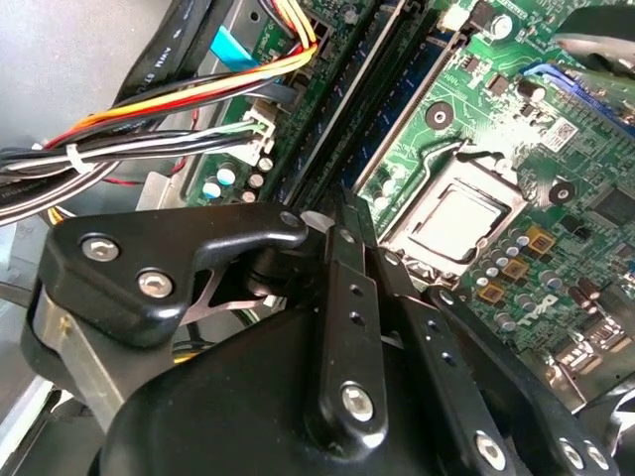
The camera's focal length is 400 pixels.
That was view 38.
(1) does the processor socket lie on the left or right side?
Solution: Right.
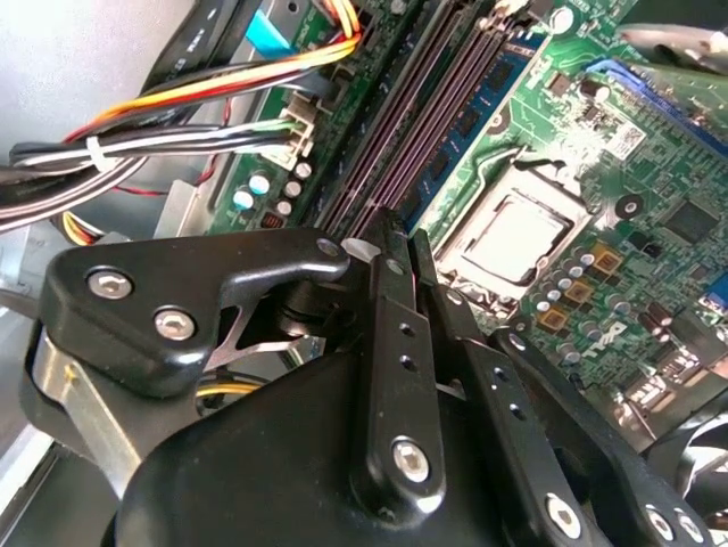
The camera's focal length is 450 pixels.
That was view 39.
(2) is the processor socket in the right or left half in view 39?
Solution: Right.
